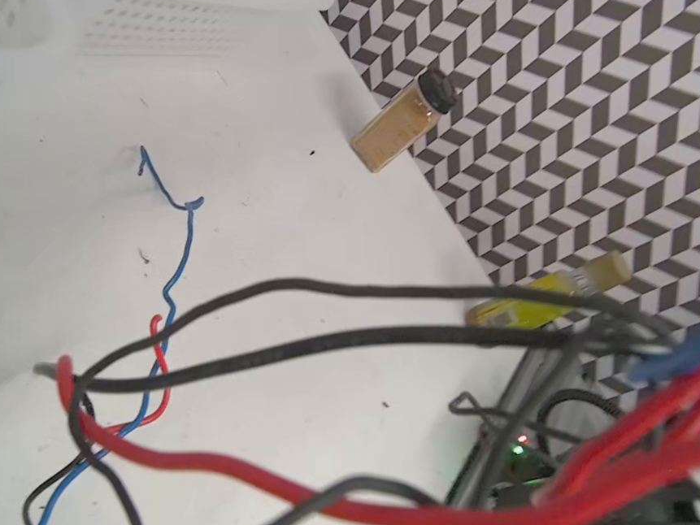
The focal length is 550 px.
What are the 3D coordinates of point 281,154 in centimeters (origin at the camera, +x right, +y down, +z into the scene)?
(-6.4, -9.3, 50.6)

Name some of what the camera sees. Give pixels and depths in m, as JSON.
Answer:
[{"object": "black cap", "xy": [438, 90], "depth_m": 0.546}]

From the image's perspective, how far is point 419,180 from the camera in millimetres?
655

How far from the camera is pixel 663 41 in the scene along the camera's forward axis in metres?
0.581

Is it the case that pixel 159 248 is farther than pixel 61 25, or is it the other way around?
pixel 159 248

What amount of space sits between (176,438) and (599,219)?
523mm

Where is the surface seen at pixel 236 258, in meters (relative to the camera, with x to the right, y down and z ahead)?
(-0.088, -0.002, 0.413)

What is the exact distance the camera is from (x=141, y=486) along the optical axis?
0.954 feet

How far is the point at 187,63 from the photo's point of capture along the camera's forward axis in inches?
18.40

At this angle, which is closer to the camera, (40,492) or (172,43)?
(40,492)

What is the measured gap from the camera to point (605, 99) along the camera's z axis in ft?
2.025

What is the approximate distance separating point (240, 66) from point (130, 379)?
0.325m

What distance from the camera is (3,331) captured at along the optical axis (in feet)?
0.892

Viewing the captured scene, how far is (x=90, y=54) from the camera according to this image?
386 mm

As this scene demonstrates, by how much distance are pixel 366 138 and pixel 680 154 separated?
1.006 feet

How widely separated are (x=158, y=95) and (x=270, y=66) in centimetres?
15.7

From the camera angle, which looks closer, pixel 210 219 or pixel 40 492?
pixel 40 492

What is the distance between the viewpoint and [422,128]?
21.74 inches
